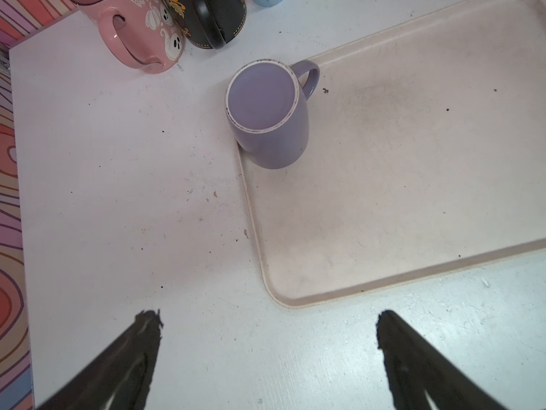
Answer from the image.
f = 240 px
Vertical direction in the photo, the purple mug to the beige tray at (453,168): down.
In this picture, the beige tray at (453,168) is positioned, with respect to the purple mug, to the right.
